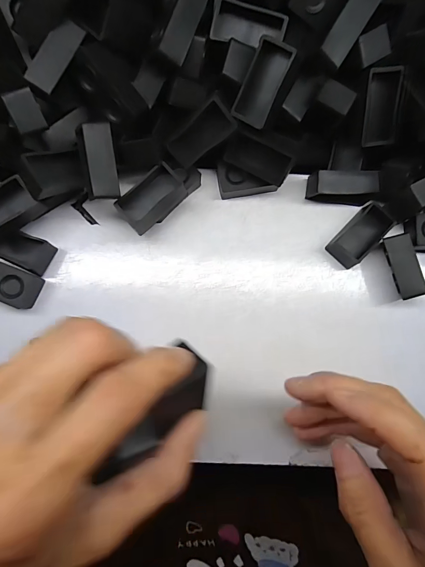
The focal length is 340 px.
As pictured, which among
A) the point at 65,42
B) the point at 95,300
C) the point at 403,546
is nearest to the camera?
the point at 403,546

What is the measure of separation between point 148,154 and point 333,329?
6.55 inches

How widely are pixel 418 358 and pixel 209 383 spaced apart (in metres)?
0.147

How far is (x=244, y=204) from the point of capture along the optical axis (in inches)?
9.52

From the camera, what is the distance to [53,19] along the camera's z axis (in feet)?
0.587

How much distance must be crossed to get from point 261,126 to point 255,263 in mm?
87

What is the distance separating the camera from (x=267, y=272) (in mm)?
236

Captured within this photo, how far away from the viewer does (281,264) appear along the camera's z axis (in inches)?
9.32

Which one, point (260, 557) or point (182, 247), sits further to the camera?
point (260, 557)

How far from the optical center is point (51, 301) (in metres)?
0.228

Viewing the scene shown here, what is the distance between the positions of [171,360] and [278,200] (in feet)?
0.514

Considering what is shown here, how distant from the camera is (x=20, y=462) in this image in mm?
98

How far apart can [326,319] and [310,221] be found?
70 millimetres

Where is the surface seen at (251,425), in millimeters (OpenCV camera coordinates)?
(25, 93, 222)

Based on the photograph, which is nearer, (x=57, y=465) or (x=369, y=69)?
(x=57, y=465)

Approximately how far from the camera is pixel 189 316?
0.230 metres

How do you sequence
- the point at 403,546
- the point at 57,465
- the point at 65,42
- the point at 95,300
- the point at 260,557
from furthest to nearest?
the point at 260,557, the point at 95,300, the point at 65,42, the point at 403,546, the point at 57,465

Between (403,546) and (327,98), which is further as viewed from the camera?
(327,98)

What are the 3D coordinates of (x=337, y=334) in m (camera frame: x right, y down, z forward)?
(0.086, 0.035, 0.233)

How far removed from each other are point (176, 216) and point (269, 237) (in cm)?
6.8

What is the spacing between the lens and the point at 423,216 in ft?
0.753

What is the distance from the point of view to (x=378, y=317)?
0.236 metres

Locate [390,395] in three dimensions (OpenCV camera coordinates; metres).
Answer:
(0.081, 0.051, 0.154)
